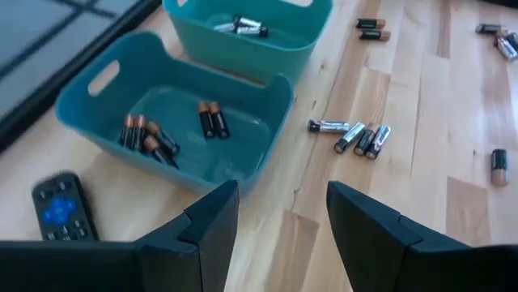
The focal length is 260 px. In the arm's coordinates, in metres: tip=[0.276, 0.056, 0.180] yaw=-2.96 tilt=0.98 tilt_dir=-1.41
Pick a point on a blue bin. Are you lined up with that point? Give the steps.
Blue bin: pixel (159, 86)
Spot straight below the gripper: (265, 275)
Error right in the picture ≈ -0.141 m
Error up in the picture ≈ 0.221 m
Picture right, in the arm's axes = (cos(yaw), sin(yaw)) = (cos(-2.96), sin(-2.96)) = (-0.984, -0.181)
Picture up, in the arm's axes = (-sin(yaw), cos(yaw)) = (0.181, -0.984)
Move = error right * picture right + error up * picture up = -0.141 * (-0.984, -0.181) + 0.221 * (0.181, -0.984) = (0.179, -0.192) m
New position = tip + move = (0.276, 0.056) + (0.179, -0.192) = (0.455, -0.136) m
Length of the move = sqrt(0.179^2 + (-0.192)^2) = 0.262 m
Lined up (within 0.02 m)? 0.262 >= 0.02, so no
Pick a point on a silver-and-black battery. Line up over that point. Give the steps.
Silver-and-black battery: pixel (384, 132)
Spot straight below the gripper: (265, 275)
Error right in the picture ≈ 0.148 m
Error up in the picture ≈ 0.159 m
Picture right, in the arm's axes = (cos(yaw), sin(yaw)) = (cos(-2.96), sin(-2.96)) = (-0.984, -0.181)
Picture up, in the arm's axes = (-sin(yaw), cos(yaw)) = (0.181, -0.984)
Move = error right * picture right + error up * picture up = 0.148 * (-0.984, -0.181) + 0.159 * (0.181, -0.984) = (-0.117, -0.183) m
New position = tip + move = (0.276, 0.056) + (-0.117, -0.183) = (0.159, -0.127) m
Length of the move = sqrt((-0.117)^2 + (-0.183)^2) = 0.217 m
Lined up to begin with (within 0.02 m)? 0.217 >= 0.02, so no
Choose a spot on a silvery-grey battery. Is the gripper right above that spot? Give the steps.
Silvery-grey battery: pixel (354, 132)
Spot straight below the gripper: (265, 275)
Error right in the picture ≈ 0.110 m
Error up in the picture ≈ 0.158 m
Picture right, in the arm's axes = (cos(yaw), sin(yaw)) = (cos(-2.96), sin(-2.96)) = (-0.984, -0.181)
Picture up, in the arm's axes = (-sin(yaw), cos(yaw)) = (0.181, -0.984)
Move = error right * picture right + error up * picture up = 0.110 * (-0.984, -0.181) + 0.158 * (0.181, -0.984) = (-0.080, -0.175) m
New position = tip + move = (0.276, 0.056) + (-0.080, -0.175) = (0.196, -0.119) m
Length of the move = sqrt((-0.080)^2 + (-0.175)^2) = 0.192 m
Lined up (within 0.02 m)? 0.192 >= 0.02, so no
